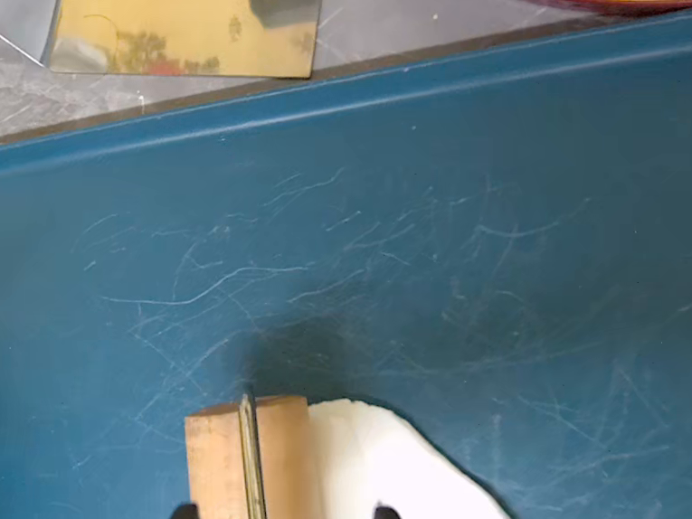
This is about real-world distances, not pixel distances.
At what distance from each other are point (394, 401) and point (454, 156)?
3.32 inches

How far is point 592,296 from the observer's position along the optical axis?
215 millimetres

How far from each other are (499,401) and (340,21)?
14.7 cm

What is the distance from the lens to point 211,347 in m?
0.237

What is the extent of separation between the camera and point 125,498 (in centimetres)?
23.7

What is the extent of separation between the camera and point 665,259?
0.698ft

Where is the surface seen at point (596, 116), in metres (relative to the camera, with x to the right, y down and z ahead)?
(0.085, -0.047, 0.220)

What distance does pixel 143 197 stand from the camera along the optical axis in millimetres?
250

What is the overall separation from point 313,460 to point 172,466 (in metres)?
0.069

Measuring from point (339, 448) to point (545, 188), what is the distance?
111 millimetres

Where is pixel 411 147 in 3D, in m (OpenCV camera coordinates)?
(0.023, -0.040, 0.230)

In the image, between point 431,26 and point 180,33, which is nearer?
point 431,26

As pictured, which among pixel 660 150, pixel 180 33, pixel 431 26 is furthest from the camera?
pixel 180 33

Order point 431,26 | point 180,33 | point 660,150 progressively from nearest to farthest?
point 660,150, point 431,26, point 180,33

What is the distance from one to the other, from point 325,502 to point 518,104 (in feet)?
0.484

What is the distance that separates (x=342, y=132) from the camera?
0.236 meters

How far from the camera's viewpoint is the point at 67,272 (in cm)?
25.3

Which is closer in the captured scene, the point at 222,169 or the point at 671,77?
the point at 671,77

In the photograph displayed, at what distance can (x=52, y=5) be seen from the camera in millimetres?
273

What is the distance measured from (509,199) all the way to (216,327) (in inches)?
4.61

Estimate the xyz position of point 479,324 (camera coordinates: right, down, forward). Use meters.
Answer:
(0.045, 0.019, 0.220)

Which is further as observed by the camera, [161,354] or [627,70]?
[161,354]

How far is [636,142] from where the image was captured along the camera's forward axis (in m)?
0.217
